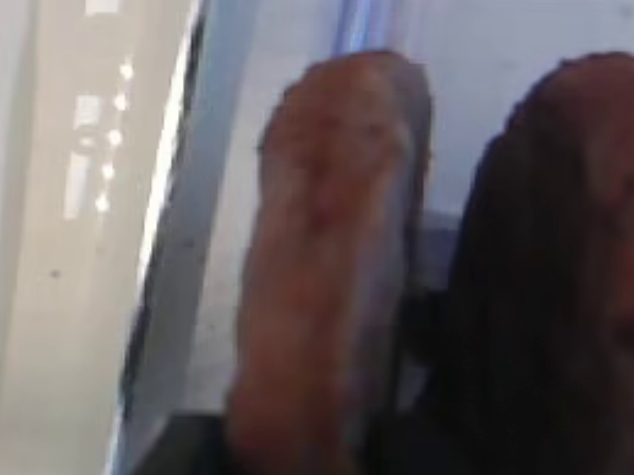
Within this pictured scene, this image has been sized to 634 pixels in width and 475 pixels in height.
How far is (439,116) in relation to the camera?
0.197 meters

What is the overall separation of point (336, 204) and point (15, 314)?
95 millimetres

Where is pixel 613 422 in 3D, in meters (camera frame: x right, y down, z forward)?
(0.027, 0.017, 0.109)

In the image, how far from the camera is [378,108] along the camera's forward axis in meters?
0.120

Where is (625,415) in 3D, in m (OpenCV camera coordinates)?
(0.028, 0.016, 0.108)

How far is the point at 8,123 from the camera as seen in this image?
189mm

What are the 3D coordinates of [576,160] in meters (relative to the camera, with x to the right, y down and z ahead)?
(0.028, -0.008, 0.130)

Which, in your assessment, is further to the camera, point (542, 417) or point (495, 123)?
point (495, 123)

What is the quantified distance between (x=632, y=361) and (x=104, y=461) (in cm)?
11.4

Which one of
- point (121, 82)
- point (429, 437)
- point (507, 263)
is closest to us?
point (429, 437)

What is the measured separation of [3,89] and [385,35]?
0.202 feet

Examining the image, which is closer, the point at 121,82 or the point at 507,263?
the point at 507,263

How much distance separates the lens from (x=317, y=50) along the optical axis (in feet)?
0.633

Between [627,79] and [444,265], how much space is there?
67 mm

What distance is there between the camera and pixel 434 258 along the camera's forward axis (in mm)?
196

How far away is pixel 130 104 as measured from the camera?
19.0 cm

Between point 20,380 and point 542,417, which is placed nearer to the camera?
point 542,417

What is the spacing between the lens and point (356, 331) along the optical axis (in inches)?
4.33

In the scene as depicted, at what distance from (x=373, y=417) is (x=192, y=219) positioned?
89 mm

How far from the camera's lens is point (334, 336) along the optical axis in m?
0.109

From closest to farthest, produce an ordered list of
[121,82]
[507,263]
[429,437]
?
[429,437] < [507,263] < [121,82]

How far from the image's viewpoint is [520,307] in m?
0.146

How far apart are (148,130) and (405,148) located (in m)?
0.081
